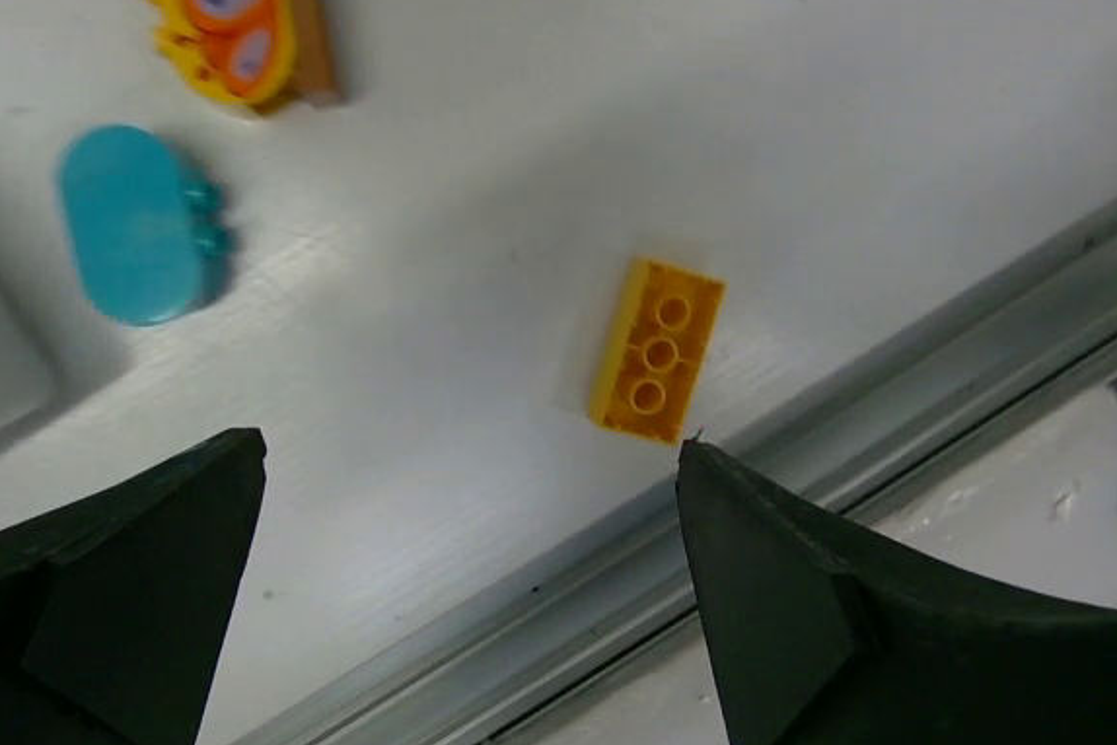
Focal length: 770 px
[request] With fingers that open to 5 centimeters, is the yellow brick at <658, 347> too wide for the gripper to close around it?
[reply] No
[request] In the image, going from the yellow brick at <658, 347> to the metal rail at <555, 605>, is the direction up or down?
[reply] down
